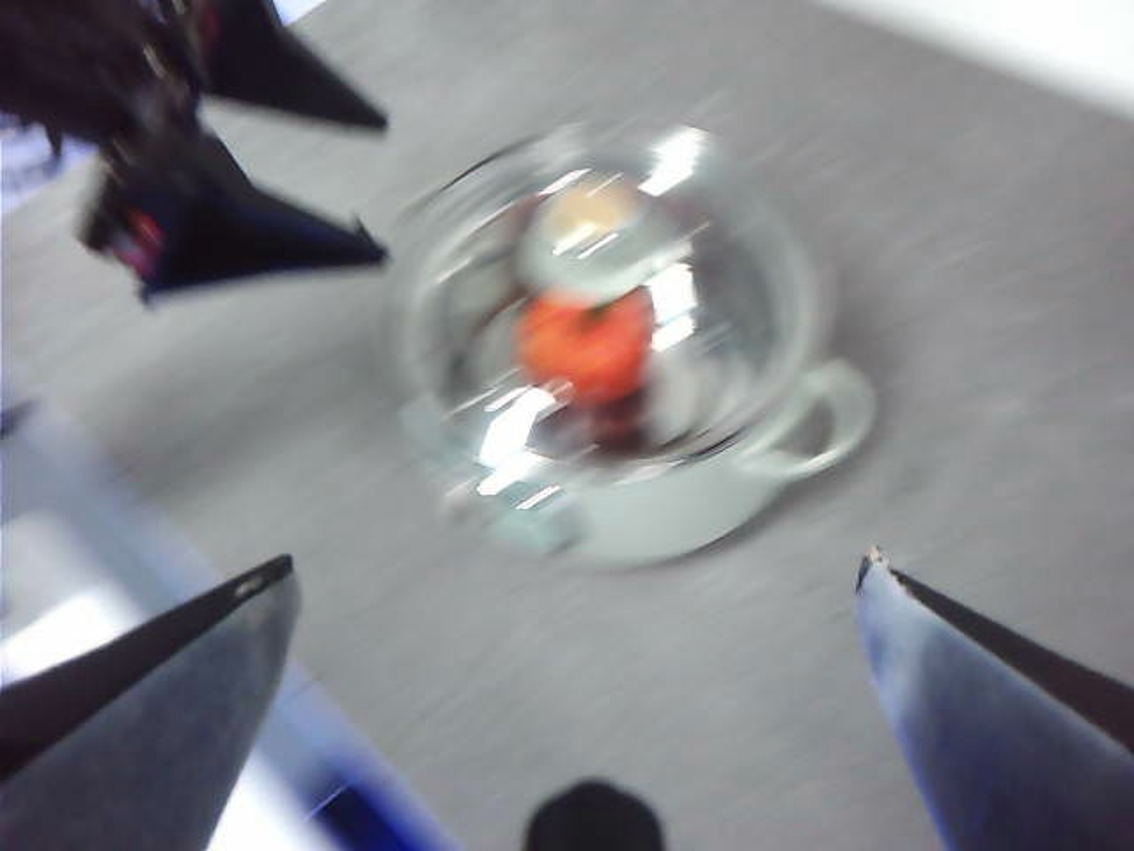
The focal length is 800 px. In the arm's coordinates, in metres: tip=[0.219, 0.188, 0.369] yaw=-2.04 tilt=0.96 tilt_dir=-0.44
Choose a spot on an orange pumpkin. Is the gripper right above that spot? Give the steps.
Orange pumpkin: pixel (585, 346)
Going straight down, the gripper lands at: (606, 841)
Offset right in the picture: about -0.008 m
Offset up in the picture: about 0.244 m
Picture right, in the arm's axes = (cos(yaw), sin(yaw)) = (cos(-2.04), sin(-2.04)) = (-0.452, -0.892)
Picture up, in the arm's axes = (-sin(yaw), cos(yaw)) = (0.892, -0.452)
Move = offset right * picture right + offset up * picture up = -0.008 * (-0.452, -0.892) + 0.244 * (0.892, -0.452) = (0.221, -0.103) m
Goal = tip + move = (0.219, 0.188) + (0.221, -0.103) = (0.440, 0.085) m
Length of the move = sqrt(0.221^2 + (-0.103)^2) = 0.244 m
Lined up (within 0.02 m)? 0.244 >= 0.02, so no
